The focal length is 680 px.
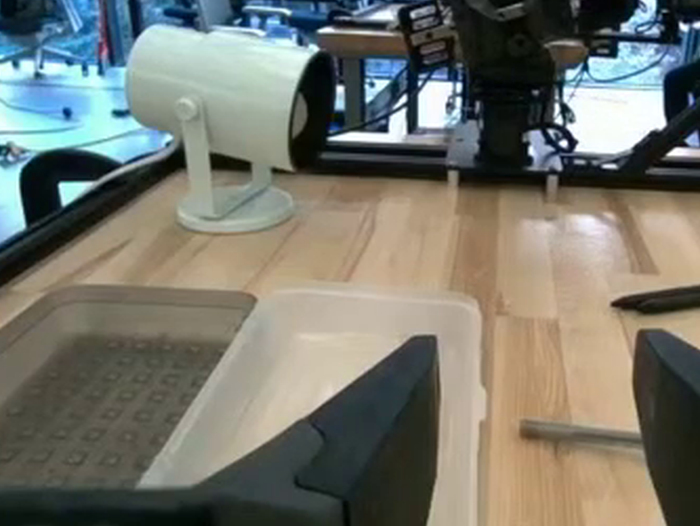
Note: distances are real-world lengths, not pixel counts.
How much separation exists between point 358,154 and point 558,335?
0.396m

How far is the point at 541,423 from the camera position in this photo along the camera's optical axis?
1.160 ft

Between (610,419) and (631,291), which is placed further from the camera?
(631,291)

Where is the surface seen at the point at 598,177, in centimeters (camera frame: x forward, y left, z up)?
(71.4, -27.2, 9.4)

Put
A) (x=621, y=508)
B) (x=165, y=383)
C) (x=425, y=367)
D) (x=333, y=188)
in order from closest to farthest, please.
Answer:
(x=425, y=367)
(x=621, y=508)
(x=165, y=383)
(x=333, y=188)

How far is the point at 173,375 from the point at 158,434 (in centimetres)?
5.5

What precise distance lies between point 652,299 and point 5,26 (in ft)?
17.460

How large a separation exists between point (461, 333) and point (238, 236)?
267mm

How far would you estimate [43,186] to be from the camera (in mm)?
715

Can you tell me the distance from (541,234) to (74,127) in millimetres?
3835

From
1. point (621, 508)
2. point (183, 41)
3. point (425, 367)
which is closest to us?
point (425, 367)

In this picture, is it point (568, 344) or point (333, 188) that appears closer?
point (568, 344)

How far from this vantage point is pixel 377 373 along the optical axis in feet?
0.296

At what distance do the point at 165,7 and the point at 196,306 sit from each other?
4.380 meters

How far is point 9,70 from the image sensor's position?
16.470 feet

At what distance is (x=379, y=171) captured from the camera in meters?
0.764

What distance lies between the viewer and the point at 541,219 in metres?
0.633

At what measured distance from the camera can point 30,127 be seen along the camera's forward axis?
4.023 metres

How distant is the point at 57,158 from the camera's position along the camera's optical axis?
712 mm

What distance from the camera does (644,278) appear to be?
20.16 inches

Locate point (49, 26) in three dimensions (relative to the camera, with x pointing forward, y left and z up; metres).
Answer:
(4.889, 1.942, 1.565)

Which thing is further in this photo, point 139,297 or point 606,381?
point 139,297

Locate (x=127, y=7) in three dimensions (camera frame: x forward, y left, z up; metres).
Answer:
(4.566, 1.368, 1.608)
